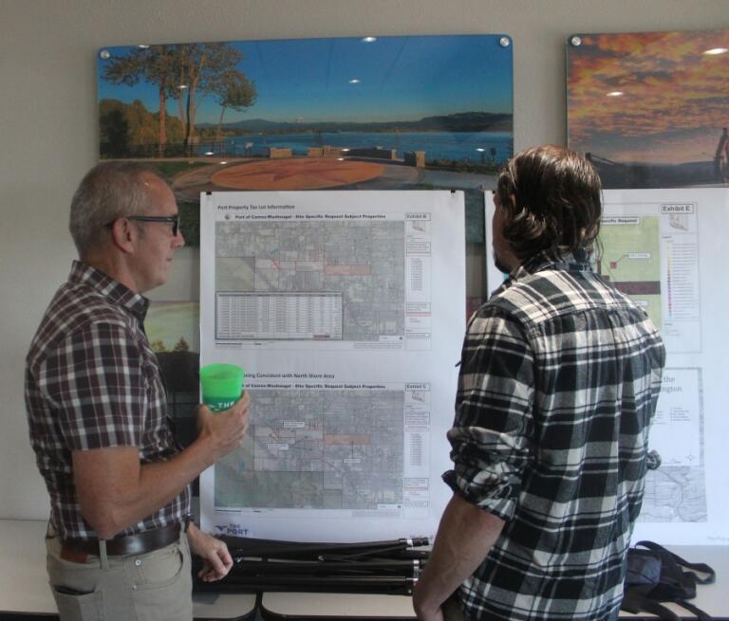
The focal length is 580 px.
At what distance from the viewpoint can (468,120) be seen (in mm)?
1772

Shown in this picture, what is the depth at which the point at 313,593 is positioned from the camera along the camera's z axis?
1570 mm

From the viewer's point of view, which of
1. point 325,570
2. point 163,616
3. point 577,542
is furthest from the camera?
point 325,570

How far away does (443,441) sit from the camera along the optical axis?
177cm

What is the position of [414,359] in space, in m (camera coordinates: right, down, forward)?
(0.15, 0.15, 1.77)

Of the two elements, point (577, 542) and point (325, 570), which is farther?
point (325, 570)

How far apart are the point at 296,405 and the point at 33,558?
87 centimetres

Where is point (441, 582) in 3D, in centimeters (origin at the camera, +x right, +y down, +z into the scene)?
(13, 45, 96)

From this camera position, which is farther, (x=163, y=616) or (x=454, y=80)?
(x=454, y=80)

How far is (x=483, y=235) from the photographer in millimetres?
1797

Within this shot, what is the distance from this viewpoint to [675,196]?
177 centimetres

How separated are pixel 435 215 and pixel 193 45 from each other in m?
0.93

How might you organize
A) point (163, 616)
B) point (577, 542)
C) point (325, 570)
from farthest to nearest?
point (325, 570) > point (163, 616) > point (577, 542)

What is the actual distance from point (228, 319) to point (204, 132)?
1.95ft

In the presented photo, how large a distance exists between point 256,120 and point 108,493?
122 centimetres

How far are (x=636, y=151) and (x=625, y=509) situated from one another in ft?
3.90

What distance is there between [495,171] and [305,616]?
4.44 feet

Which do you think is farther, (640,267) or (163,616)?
(640,267)

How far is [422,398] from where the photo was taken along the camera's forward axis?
1.77 meters

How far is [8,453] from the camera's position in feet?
6.23

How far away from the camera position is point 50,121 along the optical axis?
1.88 m

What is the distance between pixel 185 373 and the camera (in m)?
1.84

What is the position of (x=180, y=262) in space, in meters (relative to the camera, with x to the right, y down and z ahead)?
(-0.59, -0.15, 1.86)
